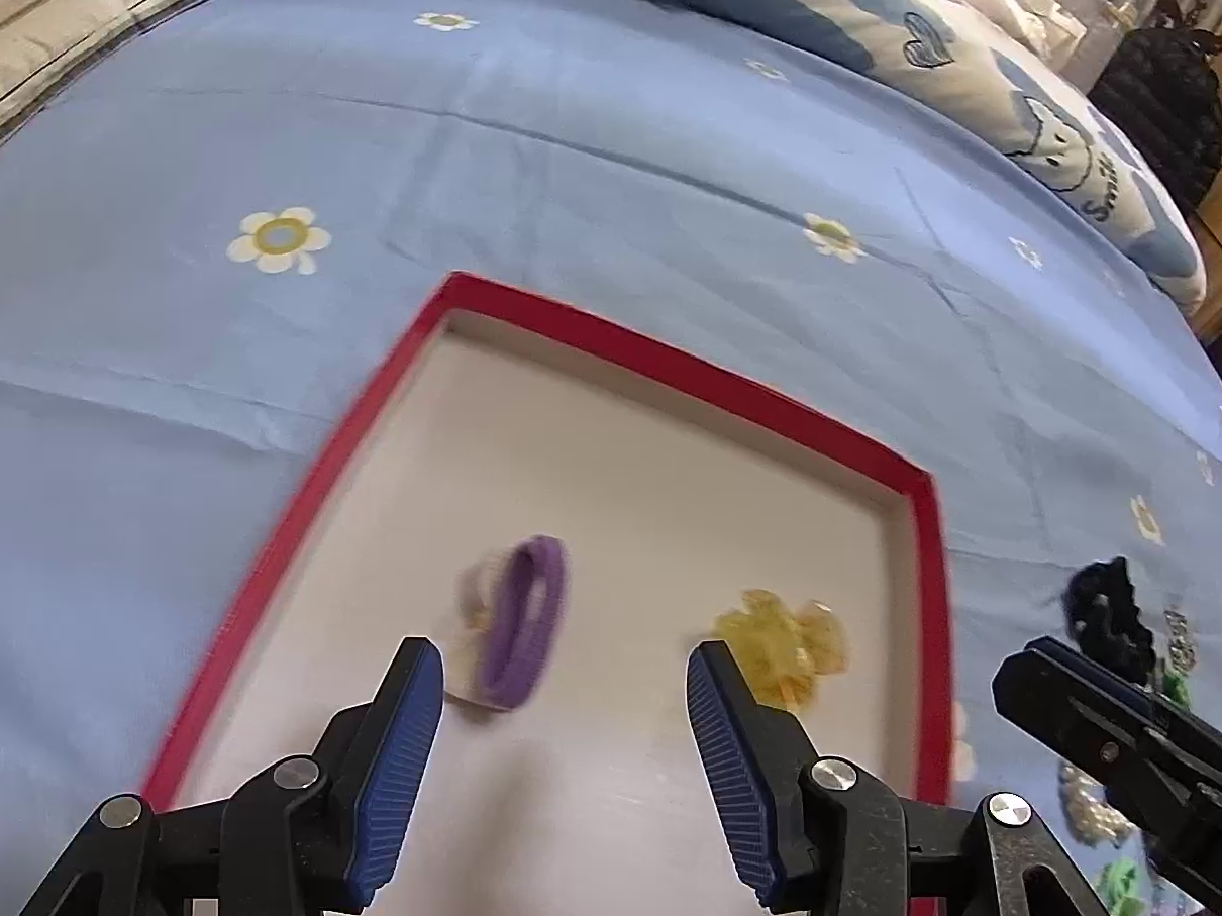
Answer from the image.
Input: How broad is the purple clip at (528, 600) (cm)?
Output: Measured across, the purple clip at (528, 600) comes to 1.9 centimetres.
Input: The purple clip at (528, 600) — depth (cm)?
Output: The purple clip at (528, 600) lies at roughly 17.1 centimetres from the camera.
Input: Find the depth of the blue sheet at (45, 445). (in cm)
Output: From the lens, the blue sheet at (45, 445) is about 16.4 centimetres away.
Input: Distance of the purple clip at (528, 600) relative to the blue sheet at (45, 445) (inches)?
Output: distance from the blue sheet at (45, 445) to the purple clip at (528, 600) is roughly 7.1 inches
